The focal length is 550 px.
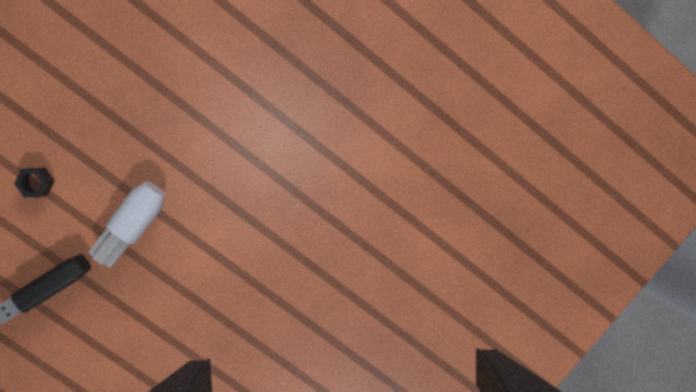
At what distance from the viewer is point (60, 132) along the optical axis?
0.250 m

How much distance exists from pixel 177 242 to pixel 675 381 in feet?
3.313

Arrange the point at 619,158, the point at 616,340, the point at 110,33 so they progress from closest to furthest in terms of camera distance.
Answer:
the point at 110,33, the point at 619,158, the point at 616,340

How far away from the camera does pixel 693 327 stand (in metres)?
0.956

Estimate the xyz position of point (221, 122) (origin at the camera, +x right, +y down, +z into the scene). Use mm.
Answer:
(-58, -34, 253)

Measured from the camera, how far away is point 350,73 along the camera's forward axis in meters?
0.253

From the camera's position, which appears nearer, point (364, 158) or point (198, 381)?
point (198, 381)

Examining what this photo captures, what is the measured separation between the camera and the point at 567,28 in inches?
10.04

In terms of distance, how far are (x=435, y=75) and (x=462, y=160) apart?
0.042m

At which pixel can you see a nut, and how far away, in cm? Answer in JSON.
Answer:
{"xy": [27, 188], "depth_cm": 24.9}

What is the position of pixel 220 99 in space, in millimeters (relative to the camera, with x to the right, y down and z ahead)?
(-58, -44, 252)

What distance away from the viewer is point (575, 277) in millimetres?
273

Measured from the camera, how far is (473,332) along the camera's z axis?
0.901 feet

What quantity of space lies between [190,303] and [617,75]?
228 millimetres

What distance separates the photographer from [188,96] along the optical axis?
25.1 centimetres

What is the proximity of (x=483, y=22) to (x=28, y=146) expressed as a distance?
21.3 cm

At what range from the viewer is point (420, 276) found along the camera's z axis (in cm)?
26.9

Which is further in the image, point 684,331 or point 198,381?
point 684,331

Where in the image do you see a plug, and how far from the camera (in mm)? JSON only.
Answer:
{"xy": [128, 223], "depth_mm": 244}
